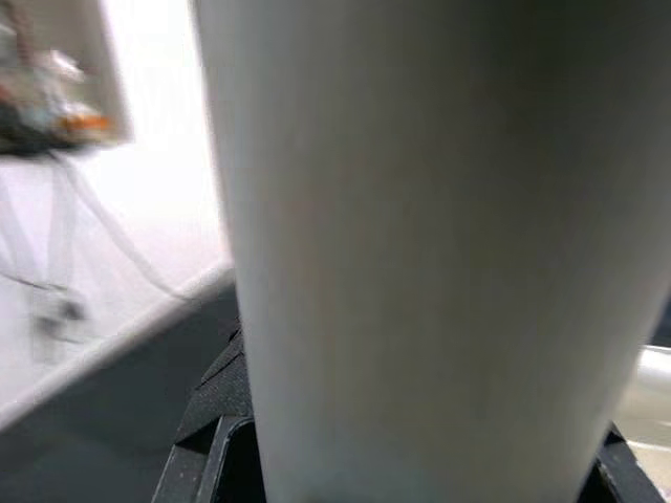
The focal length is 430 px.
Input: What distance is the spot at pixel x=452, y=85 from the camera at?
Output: ~3.9 cm.
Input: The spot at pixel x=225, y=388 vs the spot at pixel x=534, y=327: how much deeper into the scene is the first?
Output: ~2.5 cm.
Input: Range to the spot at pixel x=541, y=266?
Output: ~4.4 cm.
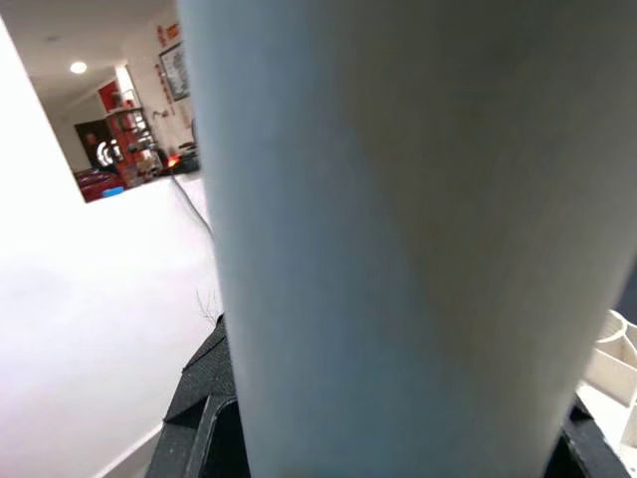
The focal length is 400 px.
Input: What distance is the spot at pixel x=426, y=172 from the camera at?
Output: ~4.4 cm.
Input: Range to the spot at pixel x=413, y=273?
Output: ~4.7 cm.
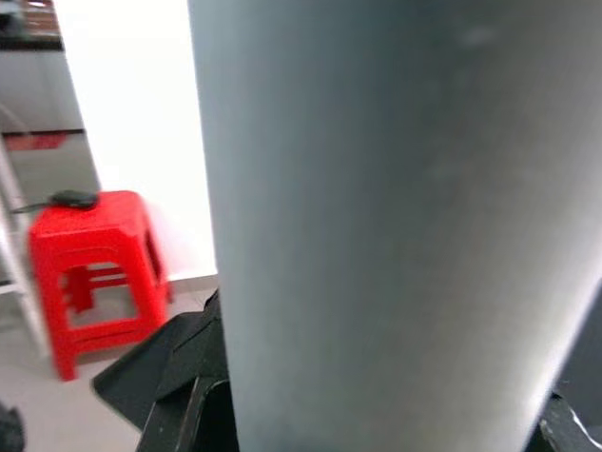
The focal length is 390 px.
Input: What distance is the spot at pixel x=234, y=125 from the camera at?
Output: ~4.9 cm.
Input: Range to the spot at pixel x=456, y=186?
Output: ~4.3 cm.
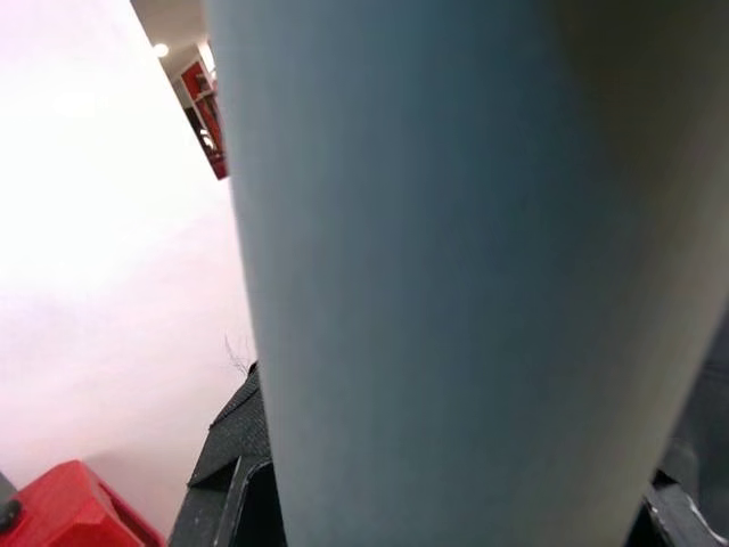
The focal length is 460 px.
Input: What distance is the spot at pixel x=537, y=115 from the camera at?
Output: ~4.2 cm.
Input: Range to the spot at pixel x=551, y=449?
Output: ~5.4 cm.
